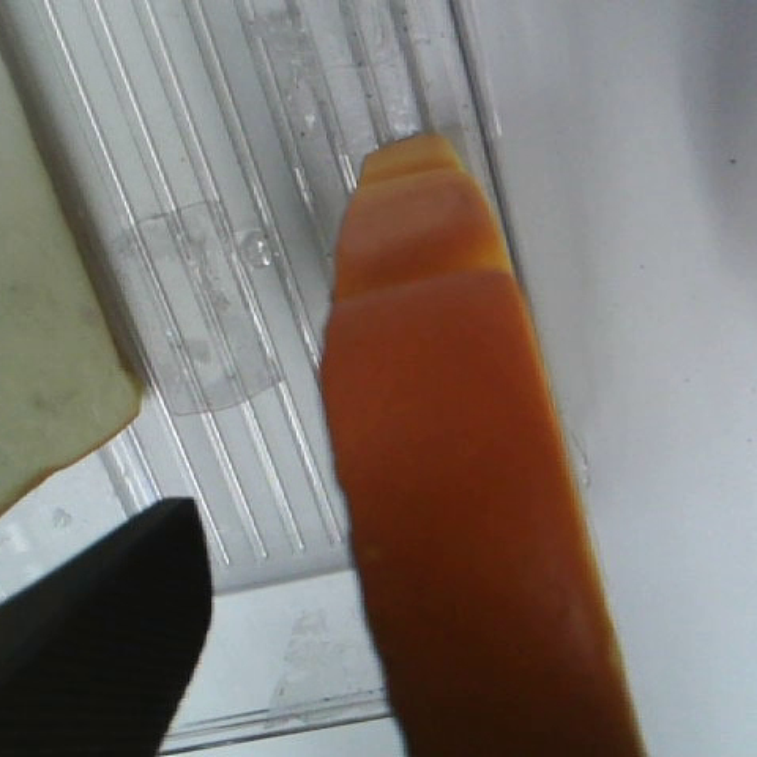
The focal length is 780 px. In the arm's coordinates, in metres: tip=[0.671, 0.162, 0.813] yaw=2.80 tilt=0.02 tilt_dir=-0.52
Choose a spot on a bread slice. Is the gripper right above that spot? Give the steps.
Bread slice: pixel (63, 393)
Going straight down, the gripper lands at: (493, 353)
Error right in the picture ≈ -0.095 m
Error up in the picture ≈ -0.002 m
Picture right, in the arm's axes = (cos(yaw), sin(yaw)) = (cos(2.80), sin(2.80)) = (-0.942, 0.335)
Picture up, in the arm's axes = (-sin(yaw), cos(yaw)) = (-0.335, -0.942)
Move = error right × picture right + error up × picture up = -0.095 × (-0.942, 0.335) + (-0.002) × (-0.335, -0.942) = (0.090, -0.030) m
Target = tip + move = (0.671, 0.162) + (0.090, -0.030) = (0.761, 0.132) m
Length of the move = √(0.090² + (-0.030)²) = 0.095 m
Lined up (within 0.02 m)? 0.095 ≥ 0.02, so no
